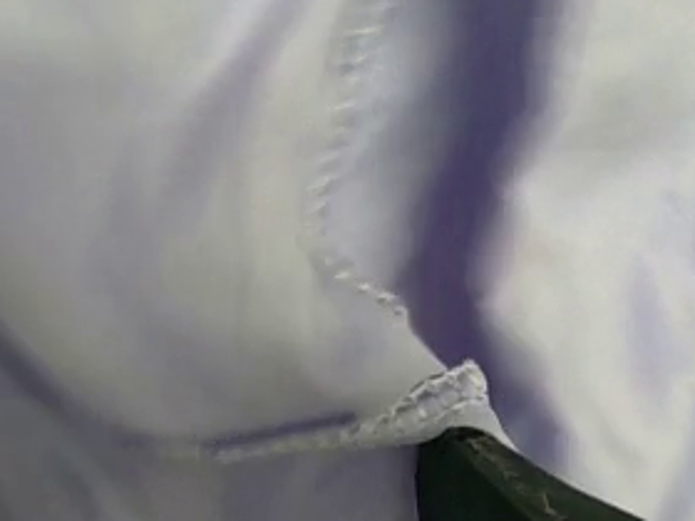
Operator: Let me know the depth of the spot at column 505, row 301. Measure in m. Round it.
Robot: Approximately 0.15 m
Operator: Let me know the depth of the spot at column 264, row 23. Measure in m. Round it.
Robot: Approximately 0.13 m
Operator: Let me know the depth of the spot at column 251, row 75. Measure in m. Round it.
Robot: Approximately 0.13 m
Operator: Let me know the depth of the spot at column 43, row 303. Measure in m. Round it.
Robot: Approximately 0.12 m
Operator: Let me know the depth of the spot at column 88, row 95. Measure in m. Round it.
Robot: Approximately 0.12 m
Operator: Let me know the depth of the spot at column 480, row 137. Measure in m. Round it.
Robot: Approximately 0.16 m
